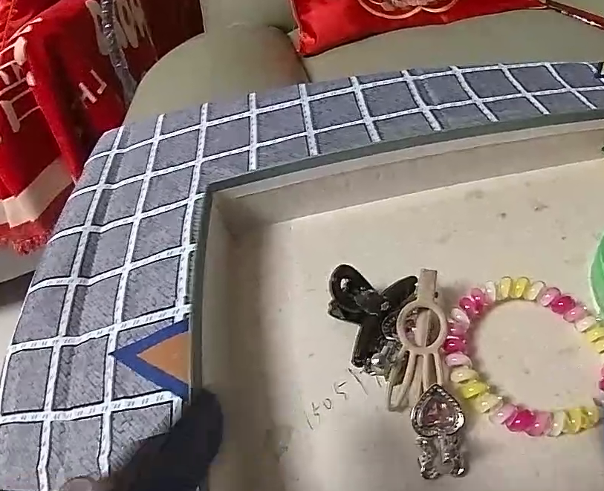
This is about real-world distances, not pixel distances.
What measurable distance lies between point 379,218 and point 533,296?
0.087 metres

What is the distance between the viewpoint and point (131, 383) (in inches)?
7.75

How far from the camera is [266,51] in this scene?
621 millimetres

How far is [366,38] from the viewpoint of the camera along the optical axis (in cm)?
64.2

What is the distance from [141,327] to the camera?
0.713 feet

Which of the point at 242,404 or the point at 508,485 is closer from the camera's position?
the point at 508,485

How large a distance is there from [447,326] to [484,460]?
0.173 ft

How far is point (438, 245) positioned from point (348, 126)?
12.7 cm

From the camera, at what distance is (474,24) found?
1.984ft

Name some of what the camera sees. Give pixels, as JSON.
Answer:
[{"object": "pink-and-yellow bead bracelet", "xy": [536, 353]}]

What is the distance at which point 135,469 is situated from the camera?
7.8cm

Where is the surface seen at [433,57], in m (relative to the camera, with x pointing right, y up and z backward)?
(0.164, 0.253, -0.557)

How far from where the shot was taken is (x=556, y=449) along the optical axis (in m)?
0.129

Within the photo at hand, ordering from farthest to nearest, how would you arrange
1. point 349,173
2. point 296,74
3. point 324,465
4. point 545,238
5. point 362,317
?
1. point 296,74
2. point 349,173
3. point 545,238
4. point 362,317
5. point 324,465

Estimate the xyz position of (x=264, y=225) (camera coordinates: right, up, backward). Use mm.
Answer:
(-20, 10, -237)

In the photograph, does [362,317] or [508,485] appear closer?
[508,485]

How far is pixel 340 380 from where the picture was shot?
0.170m

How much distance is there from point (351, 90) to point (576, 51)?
0.390 meters
